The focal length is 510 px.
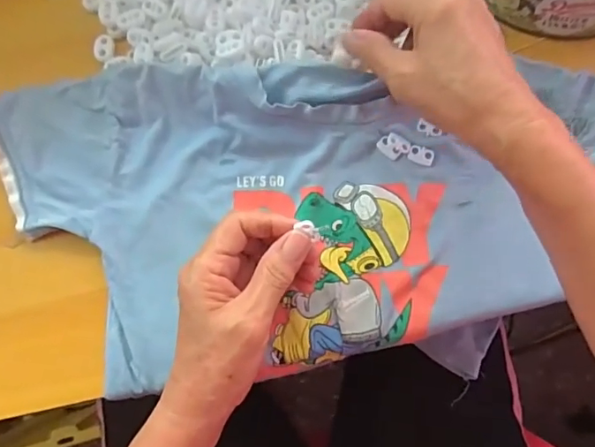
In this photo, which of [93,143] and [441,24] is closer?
[441,24]

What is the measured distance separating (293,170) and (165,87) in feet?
0.369

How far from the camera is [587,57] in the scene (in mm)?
431

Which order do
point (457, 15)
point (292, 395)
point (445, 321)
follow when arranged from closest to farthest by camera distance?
point (457, 15) < point (445, 321) < point (292, 395)

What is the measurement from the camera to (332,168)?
14.79 inches

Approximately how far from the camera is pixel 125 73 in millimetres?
370

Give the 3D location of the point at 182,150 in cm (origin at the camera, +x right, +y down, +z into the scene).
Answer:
(-8.7, -5.5, 38.2)

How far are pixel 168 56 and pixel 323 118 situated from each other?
0.127 m

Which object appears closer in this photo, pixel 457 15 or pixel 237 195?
pixel 457 15

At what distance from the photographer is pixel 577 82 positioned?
38.2 cm

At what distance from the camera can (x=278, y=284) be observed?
29.8 cm

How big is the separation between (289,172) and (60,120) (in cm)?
17.6

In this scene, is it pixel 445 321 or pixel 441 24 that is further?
pixel 445 321

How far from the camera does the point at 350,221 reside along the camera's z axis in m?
0.370

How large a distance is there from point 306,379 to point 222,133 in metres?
0.575

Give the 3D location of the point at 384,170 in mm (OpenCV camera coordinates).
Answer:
(65, -40, 378)

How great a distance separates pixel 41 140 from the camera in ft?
1.232

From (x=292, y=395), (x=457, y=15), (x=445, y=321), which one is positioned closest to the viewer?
(x=457, y=15)

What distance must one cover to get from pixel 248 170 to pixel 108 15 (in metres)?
0.164

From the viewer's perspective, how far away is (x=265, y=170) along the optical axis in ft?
1.245

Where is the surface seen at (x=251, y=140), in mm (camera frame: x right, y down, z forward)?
(-34, -61, 374)

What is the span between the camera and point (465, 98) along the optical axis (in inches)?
11.24

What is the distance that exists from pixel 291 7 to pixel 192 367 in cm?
27.4
